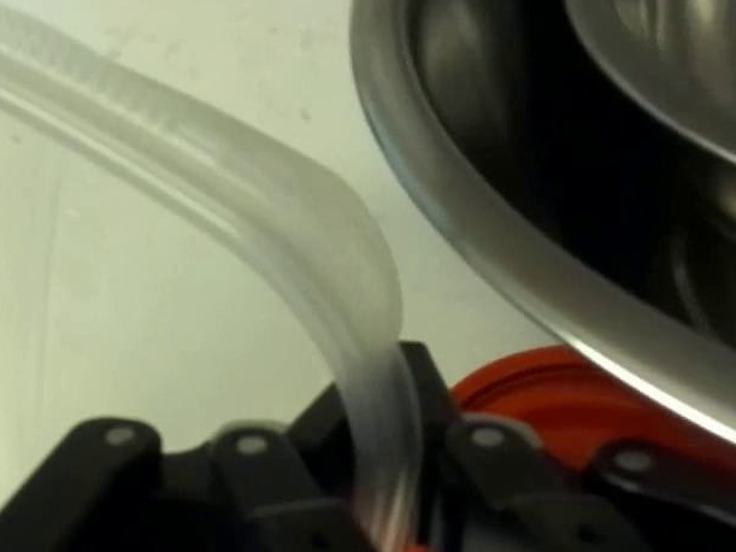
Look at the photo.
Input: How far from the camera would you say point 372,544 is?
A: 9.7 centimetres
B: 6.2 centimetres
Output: A
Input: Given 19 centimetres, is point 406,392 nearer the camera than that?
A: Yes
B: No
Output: A
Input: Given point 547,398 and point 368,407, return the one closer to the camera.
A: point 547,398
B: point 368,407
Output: B
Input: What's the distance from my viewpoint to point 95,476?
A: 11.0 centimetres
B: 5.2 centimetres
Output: A
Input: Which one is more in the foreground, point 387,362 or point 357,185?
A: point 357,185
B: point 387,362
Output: B
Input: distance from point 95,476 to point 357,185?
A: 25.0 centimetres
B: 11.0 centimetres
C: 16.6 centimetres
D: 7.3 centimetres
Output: A
